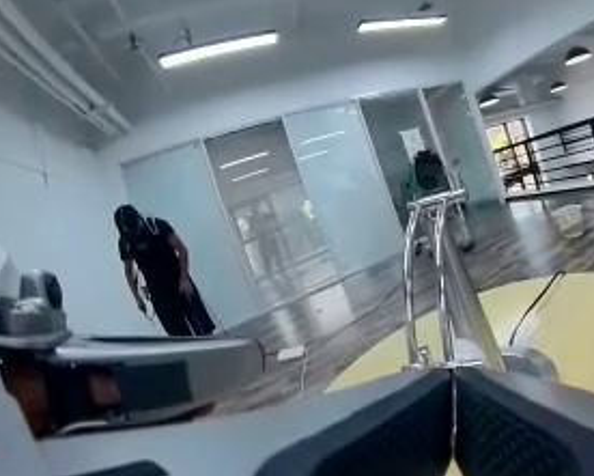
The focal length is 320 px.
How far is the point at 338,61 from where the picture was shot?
4701mm

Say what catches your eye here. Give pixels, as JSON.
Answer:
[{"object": "lamp", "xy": [444, 278]}]

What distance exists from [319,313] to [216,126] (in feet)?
9.494

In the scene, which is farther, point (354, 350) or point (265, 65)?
point (265, 65)

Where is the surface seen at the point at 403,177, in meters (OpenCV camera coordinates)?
(1.617, -0.954, 4.915)

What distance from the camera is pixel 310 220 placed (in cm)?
480.6

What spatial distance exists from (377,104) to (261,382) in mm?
4253

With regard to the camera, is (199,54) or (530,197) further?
(530,197)

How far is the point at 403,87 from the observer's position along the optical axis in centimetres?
480.6

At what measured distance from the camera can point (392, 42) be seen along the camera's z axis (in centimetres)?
472.6

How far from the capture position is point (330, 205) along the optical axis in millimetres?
4827

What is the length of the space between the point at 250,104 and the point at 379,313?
345.6 cm

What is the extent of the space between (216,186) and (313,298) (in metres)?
1.980

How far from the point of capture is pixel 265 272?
4.757 metres

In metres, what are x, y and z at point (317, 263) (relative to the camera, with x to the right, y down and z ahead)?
(0.279, 0.367, 4.803)

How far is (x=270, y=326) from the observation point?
3943 mm

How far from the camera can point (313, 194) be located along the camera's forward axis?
4.813 m

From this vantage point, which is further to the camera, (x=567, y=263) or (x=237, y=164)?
(x=237, y=164)
